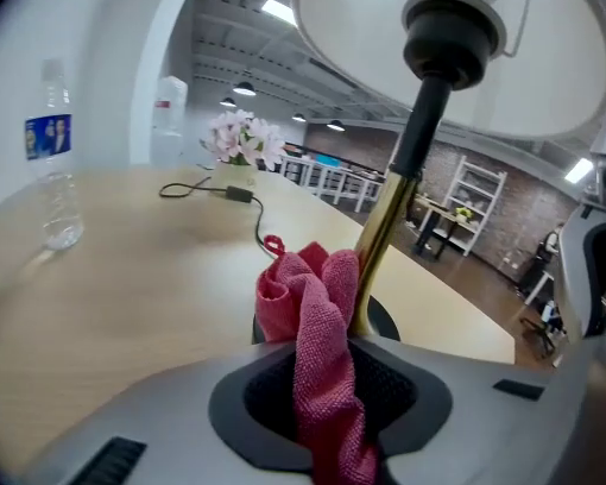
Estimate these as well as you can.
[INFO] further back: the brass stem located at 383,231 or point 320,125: point 320,125
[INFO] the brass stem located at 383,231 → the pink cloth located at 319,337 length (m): 0.065
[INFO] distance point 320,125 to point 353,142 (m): 1.286
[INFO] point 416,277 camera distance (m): 0.281
